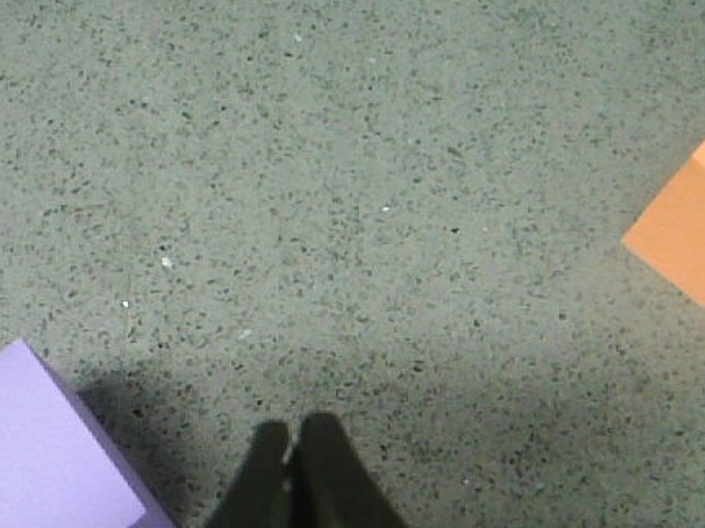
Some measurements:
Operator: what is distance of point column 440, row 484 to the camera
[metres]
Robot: 0.267
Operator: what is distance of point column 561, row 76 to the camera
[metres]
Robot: 0.333
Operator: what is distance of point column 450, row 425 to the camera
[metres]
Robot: 0.275
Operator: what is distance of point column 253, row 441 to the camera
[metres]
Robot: 0.098
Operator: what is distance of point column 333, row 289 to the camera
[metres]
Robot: 0.290
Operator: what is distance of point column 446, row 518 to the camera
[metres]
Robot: 0.263
